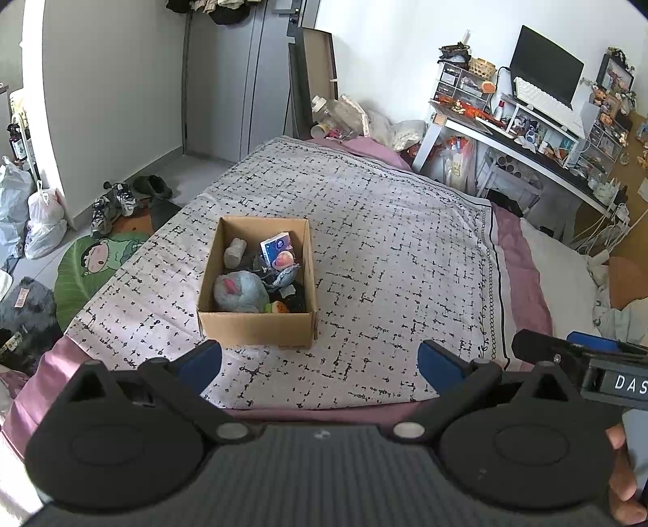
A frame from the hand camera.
Q1. Looking at this photo, what's the depth of the spot at pixel (516, 129)?
A1. 926 mm

Q2. Locate the blue-grey plush and estimate the distance from the camera (mm).
A2. (239, 290), 428 mm

Q3. is there an open cardboard box here
A3. yes

Q4. Is a patterned bedspread in the frame?
A4. yes

